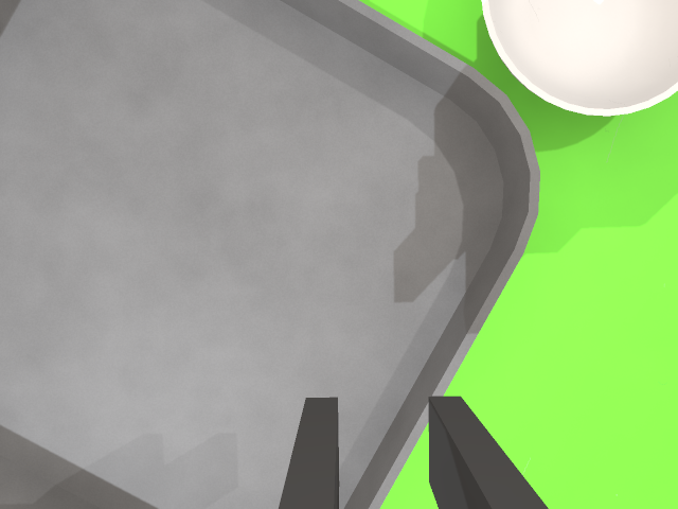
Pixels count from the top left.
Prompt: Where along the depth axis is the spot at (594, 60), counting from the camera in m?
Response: 0.183

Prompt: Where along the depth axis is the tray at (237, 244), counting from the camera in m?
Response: 0.181

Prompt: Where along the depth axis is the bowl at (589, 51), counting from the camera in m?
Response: 0.183

